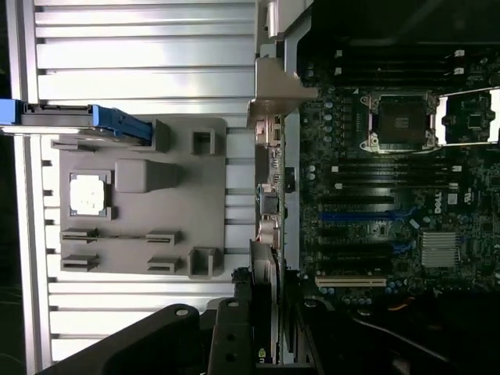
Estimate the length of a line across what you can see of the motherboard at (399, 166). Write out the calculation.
Actual size ≈ 30.8 cm
Edges: (399, 47), (399, 294)
Apparent size = 294 − 47 = 247 px
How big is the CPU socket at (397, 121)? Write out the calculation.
Actual size ≈ 8.0 cm
Edges: (368, 121), (435, 123)
Apparent size = √((435 − 368)² + (123 − 121)²) = 67 px
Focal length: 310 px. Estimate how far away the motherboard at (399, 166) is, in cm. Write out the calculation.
Depth = focal length × actual size ÷ apparent size = 310 × 30.8 ÷ 247 = 38.7 cm
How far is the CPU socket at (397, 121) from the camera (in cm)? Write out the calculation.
Depth = focal length × actual size ÷ apparent size = 310 × 8.0 ÷ 67 = 37.0 cm
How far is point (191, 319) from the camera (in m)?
0.098
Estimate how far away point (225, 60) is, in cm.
39.4
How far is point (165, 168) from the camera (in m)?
0.342
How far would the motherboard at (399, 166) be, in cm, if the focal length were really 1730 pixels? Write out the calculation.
Depth = focal length × actual size ÷ apparent size = 1730 × 30.8 ÷ 247 = 215.7 cm
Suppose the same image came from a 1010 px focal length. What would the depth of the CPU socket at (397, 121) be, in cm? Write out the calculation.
Depth = focal length × actual size ÷ apparent size = 1010 × 8.0 ÷ 67 = 120.6 cm
